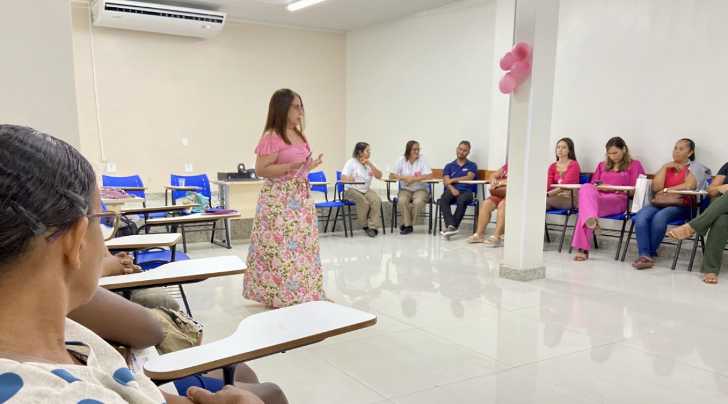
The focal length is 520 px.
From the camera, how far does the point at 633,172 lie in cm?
538

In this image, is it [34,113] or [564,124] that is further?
[564,124]

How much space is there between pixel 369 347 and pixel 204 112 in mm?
6276

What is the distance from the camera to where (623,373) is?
245cm

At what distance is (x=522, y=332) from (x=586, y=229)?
8.92 ft

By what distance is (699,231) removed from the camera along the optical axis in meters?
4.45

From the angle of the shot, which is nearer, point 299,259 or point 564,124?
point 299,259

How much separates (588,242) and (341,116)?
5246mm

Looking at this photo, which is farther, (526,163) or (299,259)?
(526,163)

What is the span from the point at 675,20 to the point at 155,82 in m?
6.65

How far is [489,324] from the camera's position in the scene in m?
3.18

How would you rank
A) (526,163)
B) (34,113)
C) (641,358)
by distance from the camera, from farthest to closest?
(526,163) > (641,358) > (34,113)

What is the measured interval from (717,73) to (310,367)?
4686 millimetres

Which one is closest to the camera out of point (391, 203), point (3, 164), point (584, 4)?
point (3, 164)

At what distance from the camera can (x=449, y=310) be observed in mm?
3482

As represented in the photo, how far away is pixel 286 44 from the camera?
28.5 ft

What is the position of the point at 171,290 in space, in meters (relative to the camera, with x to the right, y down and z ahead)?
(-1.38, 0.63, 3.74)

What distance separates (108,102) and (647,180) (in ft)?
22.6

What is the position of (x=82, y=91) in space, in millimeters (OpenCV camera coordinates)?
(-3884, -1525, 7227)

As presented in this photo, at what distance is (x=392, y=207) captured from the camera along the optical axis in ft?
23.7

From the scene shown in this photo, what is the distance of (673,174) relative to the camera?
5.04 metres

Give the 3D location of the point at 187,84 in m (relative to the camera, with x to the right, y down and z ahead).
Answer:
(-2.68, -1.79, 7.96)

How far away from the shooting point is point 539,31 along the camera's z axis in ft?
13.4
